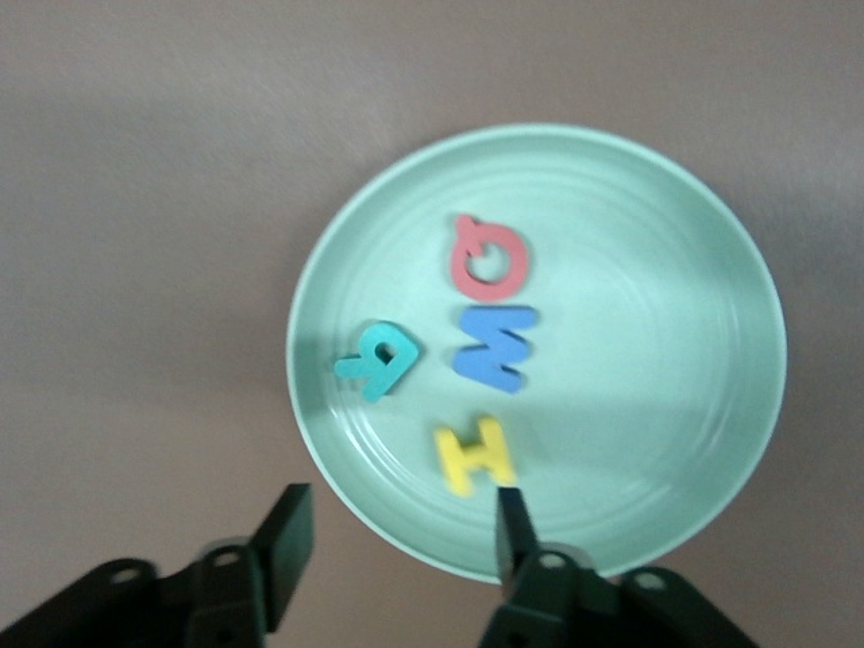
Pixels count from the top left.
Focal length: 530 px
Prompt: For grasp planning: is the width of the red letter more than 0.062 m?
a. No b. Yes
Response: a. No

Prompt: Which direction, right or left, gets the red letter over to the green plate near (x=640, y=419)?
a. left b. right
Response: b. right

Prompt: The green plate near (x=640, y=419) stays where it is. Does the red letter need to move up or down in the image to get there?
a. up b. down
Response: b. down

